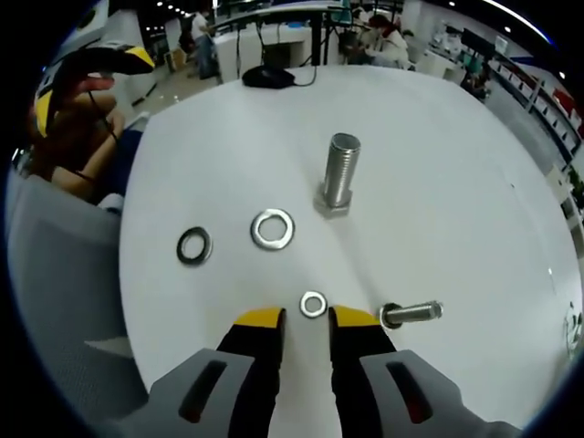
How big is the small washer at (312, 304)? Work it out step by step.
Actual size: about 1.8 cm
Opposite edges: (300, 304), (327, 304)
Size in the image = 327 - 300 = 27 px
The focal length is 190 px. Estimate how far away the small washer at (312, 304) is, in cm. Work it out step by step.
Depth = focal length * actual size / size in the image = 190 * 1.8 / 27 = 12.7 cm
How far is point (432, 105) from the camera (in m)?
0.290
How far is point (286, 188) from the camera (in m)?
0.173
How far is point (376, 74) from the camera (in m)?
0.356
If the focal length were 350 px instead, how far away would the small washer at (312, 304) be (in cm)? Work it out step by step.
Depth = focal length * actual size / size in the image = 350 * 1.8 / 27 = 23.3 cm
